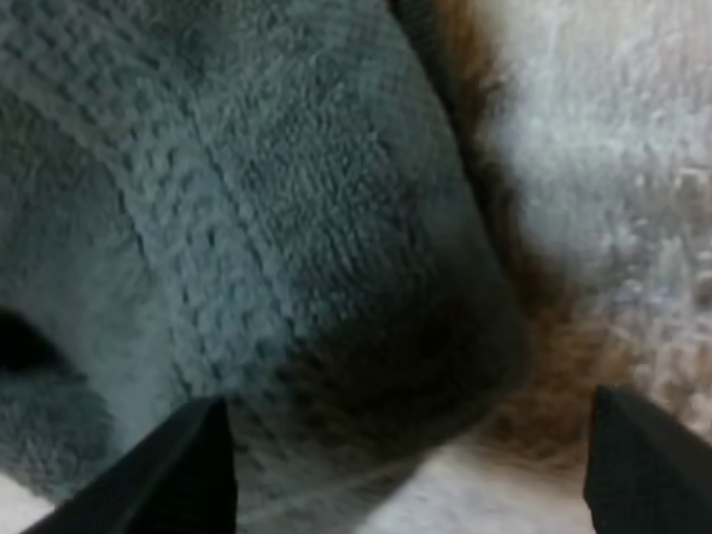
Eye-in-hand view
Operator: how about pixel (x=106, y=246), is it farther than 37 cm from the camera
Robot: no
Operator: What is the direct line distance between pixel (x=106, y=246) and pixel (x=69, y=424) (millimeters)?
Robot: Around 40 mm, point to point.
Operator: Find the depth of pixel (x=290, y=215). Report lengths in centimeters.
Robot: 14.5 cm or so.
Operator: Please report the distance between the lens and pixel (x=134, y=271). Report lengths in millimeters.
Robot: About 152 mm from the camera.
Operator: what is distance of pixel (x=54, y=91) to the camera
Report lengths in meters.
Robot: Looks like 0.155 m.
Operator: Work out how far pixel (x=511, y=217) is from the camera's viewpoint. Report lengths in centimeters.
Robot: I'd estimate 16.5 cm.
